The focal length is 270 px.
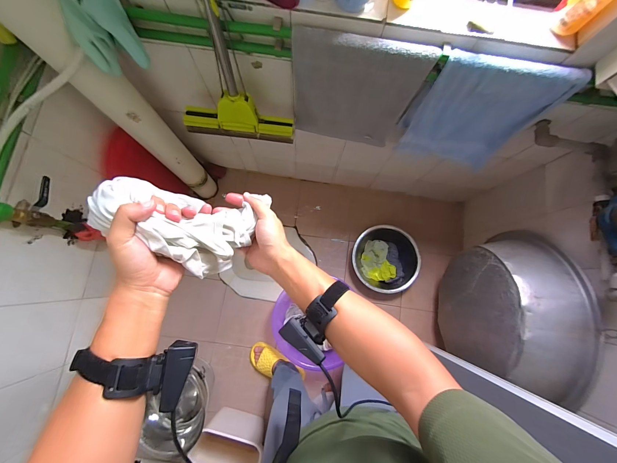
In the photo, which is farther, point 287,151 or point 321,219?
point 321,219

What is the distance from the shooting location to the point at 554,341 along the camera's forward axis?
0.782 metres

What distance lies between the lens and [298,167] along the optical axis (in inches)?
53.40

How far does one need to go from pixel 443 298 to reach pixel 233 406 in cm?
107.3

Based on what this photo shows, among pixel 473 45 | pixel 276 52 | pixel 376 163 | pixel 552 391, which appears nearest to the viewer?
pixel 473 45

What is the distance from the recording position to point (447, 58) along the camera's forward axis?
0.566m

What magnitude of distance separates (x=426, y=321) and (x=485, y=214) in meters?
0.591

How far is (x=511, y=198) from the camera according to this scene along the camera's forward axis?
1.114 m

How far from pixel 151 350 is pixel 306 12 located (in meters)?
0.663

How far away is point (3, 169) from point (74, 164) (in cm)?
21.2

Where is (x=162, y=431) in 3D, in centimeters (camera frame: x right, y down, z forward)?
(-53.8, 73.6, 98.6)

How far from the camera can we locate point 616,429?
2.132 feet

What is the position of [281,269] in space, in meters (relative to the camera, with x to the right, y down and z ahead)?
(-0.040, 0.055, 0.390)

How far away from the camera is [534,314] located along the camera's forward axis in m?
0.797

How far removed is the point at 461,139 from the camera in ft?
2.857

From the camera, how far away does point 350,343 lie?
1.108ft

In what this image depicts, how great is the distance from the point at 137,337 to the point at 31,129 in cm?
67.4

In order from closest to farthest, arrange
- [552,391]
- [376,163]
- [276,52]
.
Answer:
[276,52]
[552,391]
[376,163]

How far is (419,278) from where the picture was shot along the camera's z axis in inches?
55.64

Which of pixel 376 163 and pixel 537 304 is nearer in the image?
pixel 537 304

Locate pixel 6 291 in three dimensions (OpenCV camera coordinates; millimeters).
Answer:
(-713, 141, 633)

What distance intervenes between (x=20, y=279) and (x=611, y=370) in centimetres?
150.9
